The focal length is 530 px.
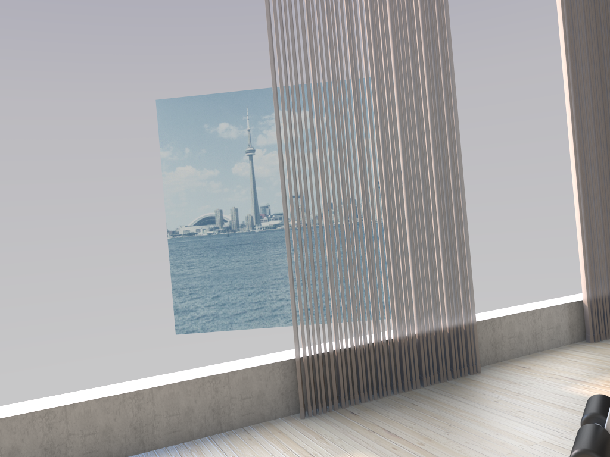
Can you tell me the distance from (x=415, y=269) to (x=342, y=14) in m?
1.34

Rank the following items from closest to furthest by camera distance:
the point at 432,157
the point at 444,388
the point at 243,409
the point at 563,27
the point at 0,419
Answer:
the point at 0,419 → the point at 243,409 → the point at 444,388 → the point at 432,157 → the point at 563,27

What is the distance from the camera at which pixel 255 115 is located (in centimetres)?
3249

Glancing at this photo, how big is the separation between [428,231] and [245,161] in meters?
30.3

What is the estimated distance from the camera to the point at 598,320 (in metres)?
3.38

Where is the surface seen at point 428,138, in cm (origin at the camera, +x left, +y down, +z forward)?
(-66, -48, 282)

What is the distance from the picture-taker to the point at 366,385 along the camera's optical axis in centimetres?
268

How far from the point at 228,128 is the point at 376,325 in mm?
31100

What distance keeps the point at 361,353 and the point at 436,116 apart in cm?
132

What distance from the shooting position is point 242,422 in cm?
239

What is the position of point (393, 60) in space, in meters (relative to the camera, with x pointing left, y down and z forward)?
(-0.47, -0.88, 2.78)

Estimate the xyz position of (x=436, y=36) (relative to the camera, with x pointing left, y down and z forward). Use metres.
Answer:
(-0.72, -1.05, 2.88)

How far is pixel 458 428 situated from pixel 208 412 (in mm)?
1066

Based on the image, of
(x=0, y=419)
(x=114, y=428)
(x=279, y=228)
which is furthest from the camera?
(x=279, y=228)

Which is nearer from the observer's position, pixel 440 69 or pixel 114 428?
pixel 114 428

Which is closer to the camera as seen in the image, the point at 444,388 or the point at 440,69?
the point at 444,388

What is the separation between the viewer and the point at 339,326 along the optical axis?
2.54m

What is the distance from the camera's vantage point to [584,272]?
3338 mm

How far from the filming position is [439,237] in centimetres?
288

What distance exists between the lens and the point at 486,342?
3.05 meters

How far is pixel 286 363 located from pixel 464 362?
103cm

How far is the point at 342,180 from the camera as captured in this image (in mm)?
2581

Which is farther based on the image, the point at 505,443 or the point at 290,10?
the point at 290,10
